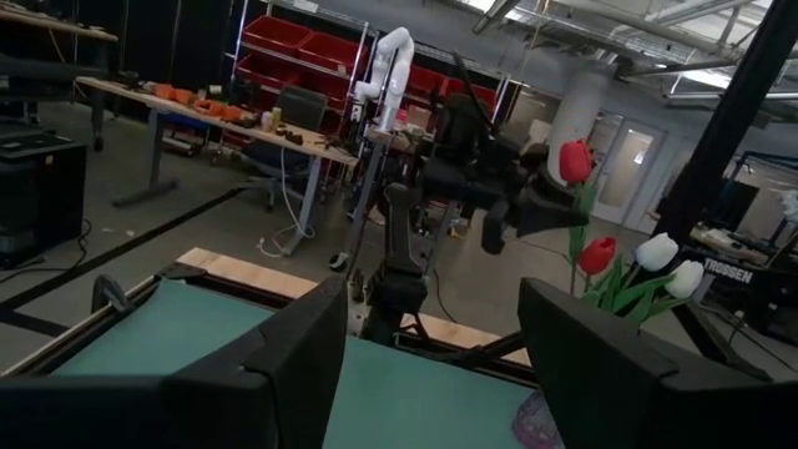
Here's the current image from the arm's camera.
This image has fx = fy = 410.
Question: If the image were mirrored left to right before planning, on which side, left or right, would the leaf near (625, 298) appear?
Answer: Left

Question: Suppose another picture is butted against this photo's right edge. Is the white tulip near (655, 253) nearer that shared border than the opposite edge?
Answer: Yes

